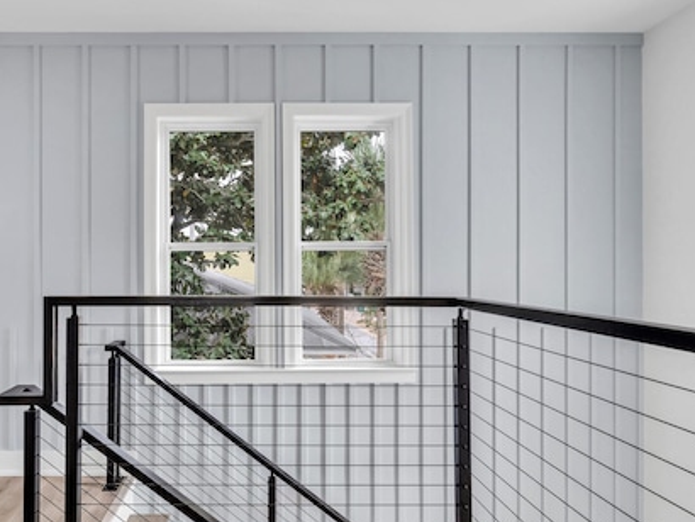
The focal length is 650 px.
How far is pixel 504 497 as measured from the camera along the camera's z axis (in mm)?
4057

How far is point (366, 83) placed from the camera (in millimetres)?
3969

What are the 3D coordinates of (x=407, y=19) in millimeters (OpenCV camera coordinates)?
(329, -1366, 3775)

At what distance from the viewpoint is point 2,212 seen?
3666 millimetres

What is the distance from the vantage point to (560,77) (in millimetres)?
4115

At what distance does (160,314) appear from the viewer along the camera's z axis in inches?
149

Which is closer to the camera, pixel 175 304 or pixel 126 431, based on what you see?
pixel 175 304

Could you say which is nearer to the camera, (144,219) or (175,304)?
(175,304)

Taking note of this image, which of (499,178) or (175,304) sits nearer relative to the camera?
(175,304)

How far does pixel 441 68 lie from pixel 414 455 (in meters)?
2.32

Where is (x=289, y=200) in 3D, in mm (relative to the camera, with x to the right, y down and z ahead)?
(-355, -359, 3883)

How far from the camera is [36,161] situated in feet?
12.1

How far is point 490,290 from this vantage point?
405 cm

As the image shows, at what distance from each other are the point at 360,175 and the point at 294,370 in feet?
4.11

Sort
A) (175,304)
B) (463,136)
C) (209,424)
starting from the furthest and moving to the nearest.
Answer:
(463,136) > (209,424) > (175,304)

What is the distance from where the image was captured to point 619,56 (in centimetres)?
415

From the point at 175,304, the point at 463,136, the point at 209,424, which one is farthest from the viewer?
the point at 463,136

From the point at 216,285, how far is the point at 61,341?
0.96 m

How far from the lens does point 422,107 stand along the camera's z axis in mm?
4008

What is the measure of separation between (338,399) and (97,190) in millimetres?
1900

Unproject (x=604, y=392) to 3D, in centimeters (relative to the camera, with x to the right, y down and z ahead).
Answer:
(152, 79, 409)

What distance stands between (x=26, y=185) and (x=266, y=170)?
1438 millimetres

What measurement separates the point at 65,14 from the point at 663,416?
4.13 metres
